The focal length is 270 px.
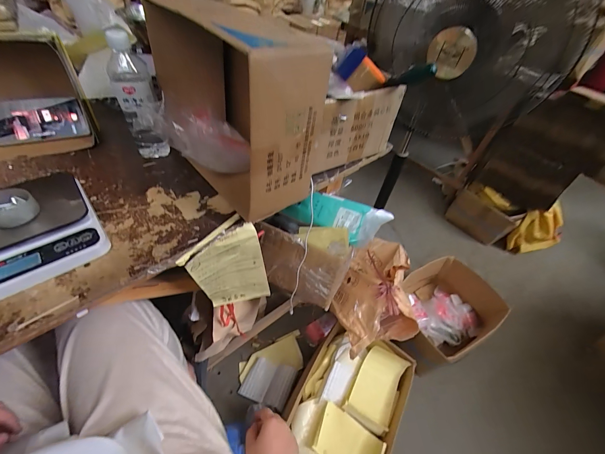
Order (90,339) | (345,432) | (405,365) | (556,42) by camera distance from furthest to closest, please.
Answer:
(556,42), (405,365), (345,432), (90,339)

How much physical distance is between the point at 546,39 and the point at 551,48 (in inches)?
2.68

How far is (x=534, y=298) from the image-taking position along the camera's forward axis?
145.7 cm

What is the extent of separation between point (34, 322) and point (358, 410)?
853 millimetres

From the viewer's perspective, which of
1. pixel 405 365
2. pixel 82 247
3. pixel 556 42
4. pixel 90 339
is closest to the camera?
pixel 82 247

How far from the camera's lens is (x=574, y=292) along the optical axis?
1510mm

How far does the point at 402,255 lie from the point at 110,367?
745mm

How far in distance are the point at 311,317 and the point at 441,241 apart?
1.021m

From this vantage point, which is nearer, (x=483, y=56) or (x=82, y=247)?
(x=82, y=247)

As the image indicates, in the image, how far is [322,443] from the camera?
0.786 metres

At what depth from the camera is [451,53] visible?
681mm

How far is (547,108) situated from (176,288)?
5.763 ft

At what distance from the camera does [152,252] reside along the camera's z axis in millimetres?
409

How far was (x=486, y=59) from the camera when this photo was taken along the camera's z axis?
1.152 meters

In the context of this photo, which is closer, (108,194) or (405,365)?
(108,194)

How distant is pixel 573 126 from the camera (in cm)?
125.3

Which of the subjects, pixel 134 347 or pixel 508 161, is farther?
pixel 508 161

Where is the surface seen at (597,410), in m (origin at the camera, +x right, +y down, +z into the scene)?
(1.179, 0.731, 1.090)

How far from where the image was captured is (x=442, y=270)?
129.8cm

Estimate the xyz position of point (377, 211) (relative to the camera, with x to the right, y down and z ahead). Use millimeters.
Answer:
(180, -37, 651)

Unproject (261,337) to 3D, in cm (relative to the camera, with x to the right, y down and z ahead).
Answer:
(-16.7, 45.1, 111.6)

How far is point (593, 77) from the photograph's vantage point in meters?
1.762

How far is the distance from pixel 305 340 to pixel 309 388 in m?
0.219
